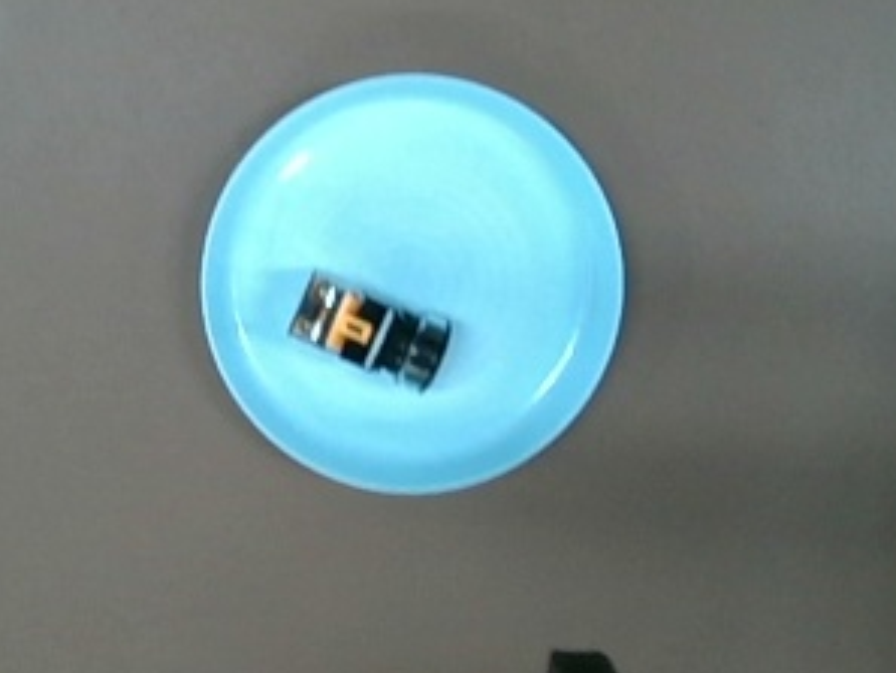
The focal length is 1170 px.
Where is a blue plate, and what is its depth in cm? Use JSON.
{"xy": [417, 185], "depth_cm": 53.0}
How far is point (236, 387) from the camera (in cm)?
53.0
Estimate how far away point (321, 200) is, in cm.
53.4
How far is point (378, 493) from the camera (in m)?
0.55
